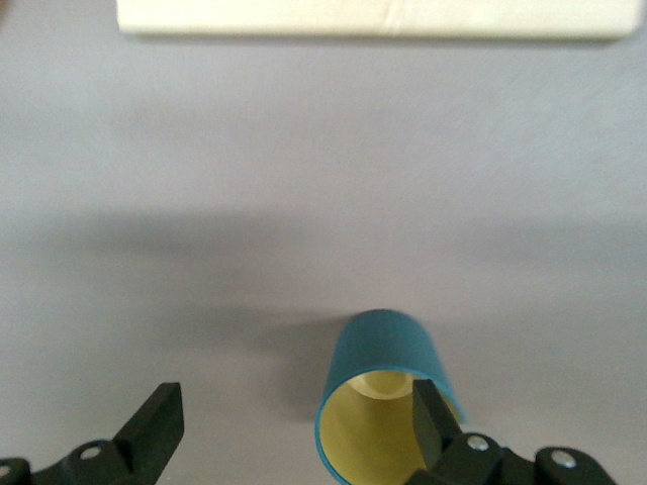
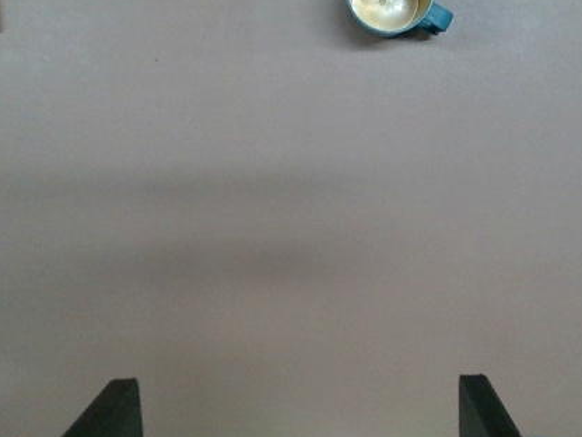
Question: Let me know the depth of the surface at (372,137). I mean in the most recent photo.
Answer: Roughly 60.0 centimetres.

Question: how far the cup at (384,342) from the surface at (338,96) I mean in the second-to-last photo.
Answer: Roughly 16.2 centimetres.

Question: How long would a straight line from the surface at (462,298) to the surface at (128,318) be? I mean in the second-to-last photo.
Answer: Roughly 25.9 centimetres.

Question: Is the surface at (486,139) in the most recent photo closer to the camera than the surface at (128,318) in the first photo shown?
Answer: No.

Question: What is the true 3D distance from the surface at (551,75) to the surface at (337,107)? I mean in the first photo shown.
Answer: Roughly 13.8 centimetres.

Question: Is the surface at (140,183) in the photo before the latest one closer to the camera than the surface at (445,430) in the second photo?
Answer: Yes.

